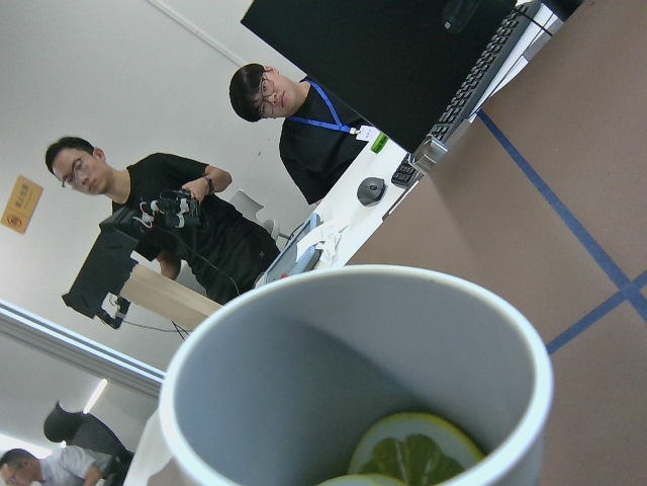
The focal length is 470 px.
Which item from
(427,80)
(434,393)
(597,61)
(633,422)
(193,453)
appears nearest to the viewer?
(193,453)

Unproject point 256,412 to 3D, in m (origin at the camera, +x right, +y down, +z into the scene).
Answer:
(-0.018, 0.046, 0.125)

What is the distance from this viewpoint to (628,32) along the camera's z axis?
1.609ft

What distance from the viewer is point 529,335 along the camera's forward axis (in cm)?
10.0

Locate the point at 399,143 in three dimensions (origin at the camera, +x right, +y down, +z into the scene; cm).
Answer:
(11.6, -15.2, 72.4)

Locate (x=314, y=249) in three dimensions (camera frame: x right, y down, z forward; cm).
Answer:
(-2.7, 2.2, 124.8)

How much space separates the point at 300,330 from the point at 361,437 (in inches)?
1.73

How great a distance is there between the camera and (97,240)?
4.993 ft

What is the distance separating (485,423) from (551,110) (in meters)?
0.510

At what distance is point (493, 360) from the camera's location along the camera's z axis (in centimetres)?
11.2

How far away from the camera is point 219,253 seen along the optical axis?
6.387ft

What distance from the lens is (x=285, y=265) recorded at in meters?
1.389

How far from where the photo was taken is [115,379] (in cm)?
93.2

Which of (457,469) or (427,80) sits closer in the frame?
(457,469)

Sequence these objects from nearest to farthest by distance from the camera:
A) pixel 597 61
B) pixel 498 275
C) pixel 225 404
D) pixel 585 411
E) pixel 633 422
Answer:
pixel 225 404 → pixel 633 422 → pixel 585 411 → pixel 498 275 → pixel 597 61

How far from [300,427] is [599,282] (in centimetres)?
31.8

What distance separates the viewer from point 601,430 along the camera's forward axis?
1.007ft

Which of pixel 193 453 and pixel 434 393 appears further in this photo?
pixel 434 393

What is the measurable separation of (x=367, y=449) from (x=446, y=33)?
27.20 inches

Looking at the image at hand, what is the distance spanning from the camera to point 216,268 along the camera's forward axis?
1943 millimetres

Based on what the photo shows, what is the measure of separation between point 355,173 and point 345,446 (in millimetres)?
1269

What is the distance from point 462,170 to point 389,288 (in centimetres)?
55.0

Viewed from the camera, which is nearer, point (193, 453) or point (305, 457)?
point (193, 453)
